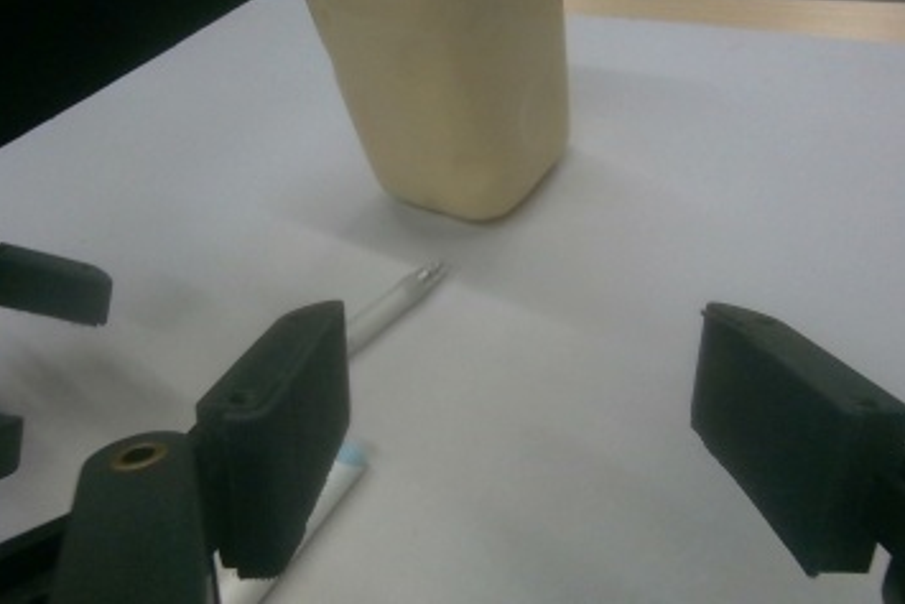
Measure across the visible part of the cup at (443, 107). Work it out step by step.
Actual size: about 10.0 cm
Edge pixels: (347, 107), (567, 107)
Size in the image = 567 - 347 = 220 px
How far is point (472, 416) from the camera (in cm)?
19.8
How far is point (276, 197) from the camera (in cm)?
31.6
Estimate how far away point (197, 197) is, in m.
0.333
